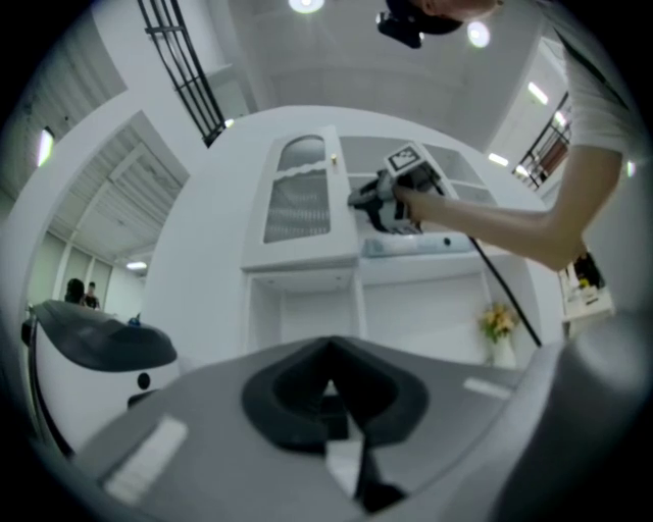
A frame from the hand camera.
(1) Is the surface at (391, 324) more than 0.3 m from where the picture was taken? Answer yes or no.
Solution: yes
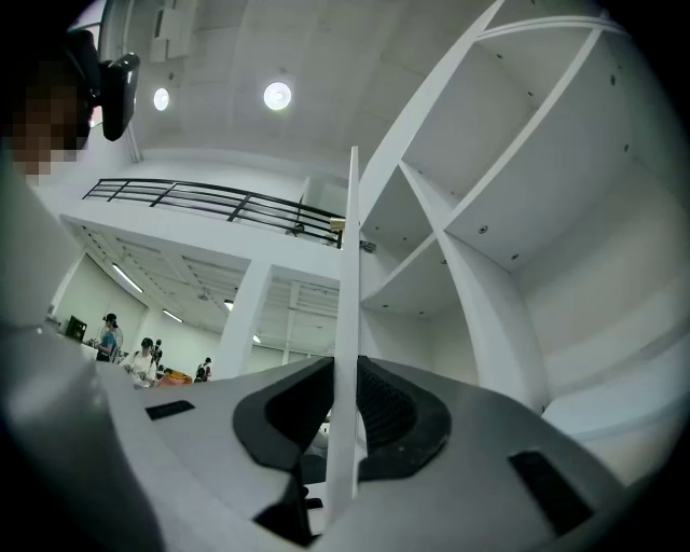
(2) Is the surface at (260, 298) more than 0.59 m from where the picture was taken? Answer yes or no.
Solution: yes
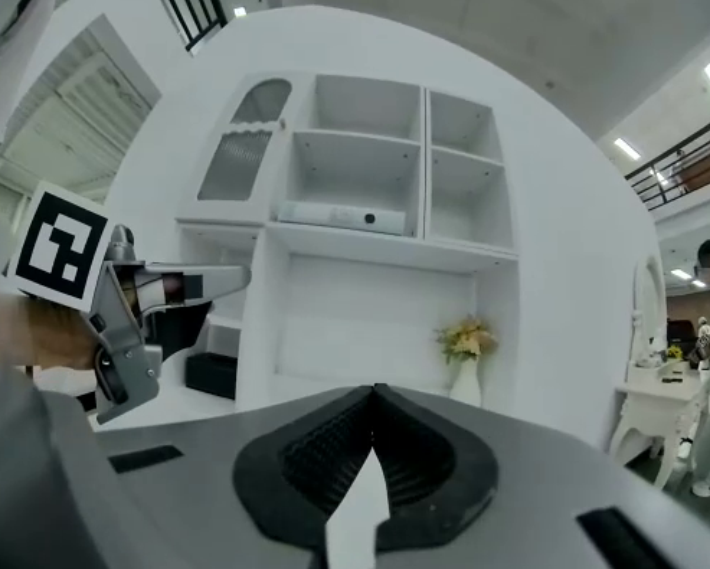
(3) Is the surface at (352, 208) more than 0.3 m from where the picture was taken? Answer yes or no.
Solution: yes
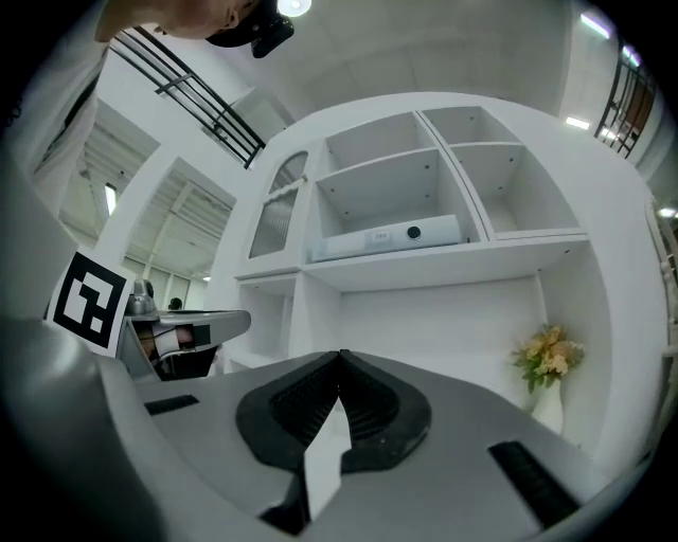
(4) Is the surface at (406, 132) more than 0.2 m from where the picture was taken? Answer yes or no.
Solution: yes
